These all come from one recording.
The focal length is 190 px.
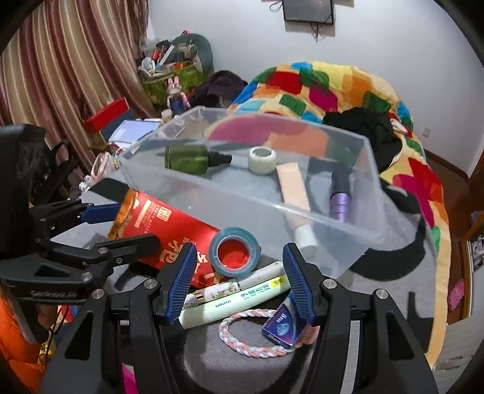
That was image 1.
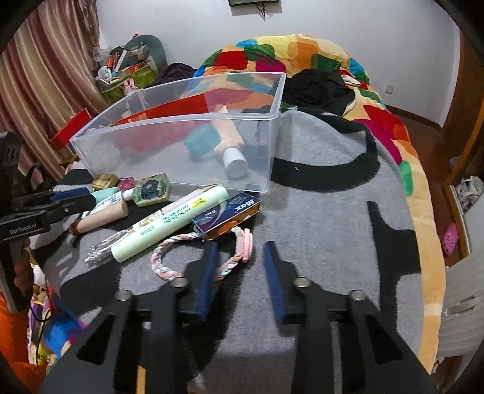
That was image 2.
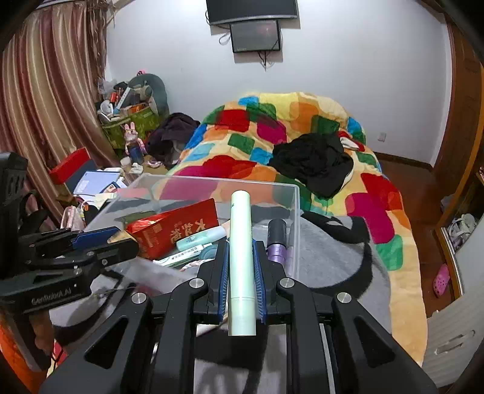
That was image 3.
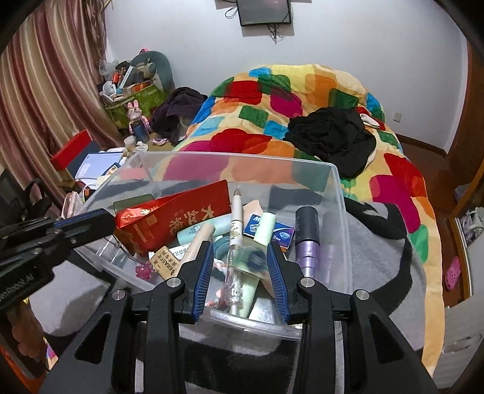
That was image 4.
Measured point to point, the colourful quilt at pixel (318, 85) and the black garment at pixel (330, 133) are 282 millimetres apart.
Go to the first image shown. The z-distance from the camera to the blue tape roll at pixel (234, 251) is 146 millimetres.
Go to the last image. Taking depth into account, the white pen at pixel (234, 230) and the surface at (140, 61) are 1987 millimetres apart.
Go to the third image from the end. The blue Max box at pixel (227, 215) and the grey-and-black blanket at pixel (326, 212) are 81 millimetres apart.
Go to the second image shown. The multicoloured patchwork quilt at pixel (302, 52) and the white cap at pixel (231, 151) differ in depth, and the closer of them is the white cap.
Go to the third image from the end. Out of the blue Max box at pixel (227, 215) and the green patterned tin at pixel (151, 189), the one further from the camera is the green patterned tin.
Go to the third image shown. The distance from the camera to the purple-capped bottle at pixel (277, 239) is 230 millimetres.
